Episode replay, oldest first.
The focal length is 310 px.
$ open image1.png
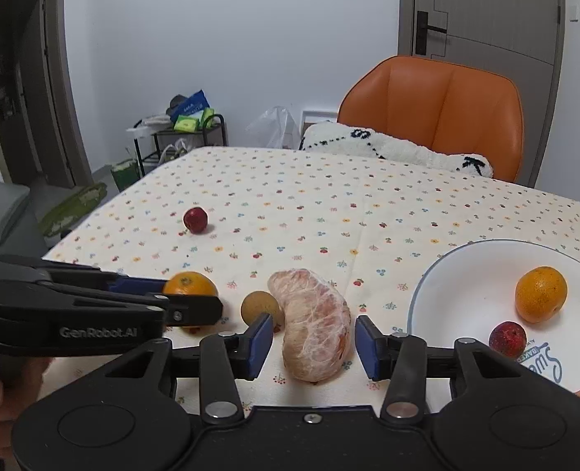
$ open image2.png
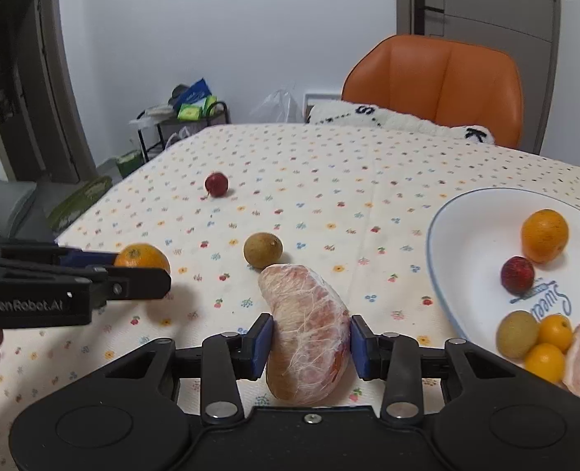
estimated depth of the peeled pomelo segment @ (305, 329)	12.9 centimetres
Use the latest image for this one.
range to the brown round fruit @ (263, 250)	21.1 centimetres
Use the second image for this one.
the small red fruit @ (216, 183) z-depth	30.6 centimetres
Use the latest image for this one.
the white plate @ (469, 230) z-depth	20.0 centimetres
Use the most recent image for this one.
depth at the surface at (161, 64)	174.2 centimetres
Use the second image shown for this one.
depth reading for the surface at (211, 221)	27.8 centimetres
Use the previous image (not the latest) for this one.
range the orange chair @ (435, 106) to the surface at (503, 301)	62.8 centimetres
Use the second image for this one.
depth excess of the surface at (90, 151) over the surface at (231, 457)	222.0 centimetres
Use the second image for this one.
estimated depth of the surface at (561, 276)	16.9 centimetres
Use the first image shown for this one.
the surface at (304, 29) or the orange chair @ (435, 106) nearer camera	The orange chair @ (435, 106)
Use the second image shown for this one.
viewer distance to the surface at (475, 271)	18.8 centimetres
